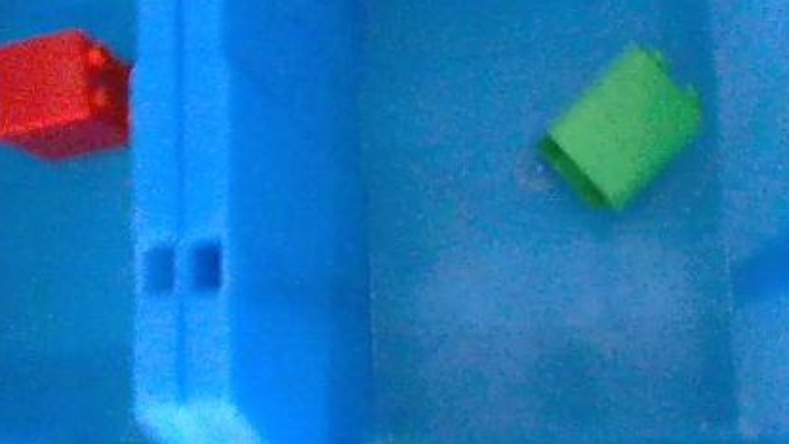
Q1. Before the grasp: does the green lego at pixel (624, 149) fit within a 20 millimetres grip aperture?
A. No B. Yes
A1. A

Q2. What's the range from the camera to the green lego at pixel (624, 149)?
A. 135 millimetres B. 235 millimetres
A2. B

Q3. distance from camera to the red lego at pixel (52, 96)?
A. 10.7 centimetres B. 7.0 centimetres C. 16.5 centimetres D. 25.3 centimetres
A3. D

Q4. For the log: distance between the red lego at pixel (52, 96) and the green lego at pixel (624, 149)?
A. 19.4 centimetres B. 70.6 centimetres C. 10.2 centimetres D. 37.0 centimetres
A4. A

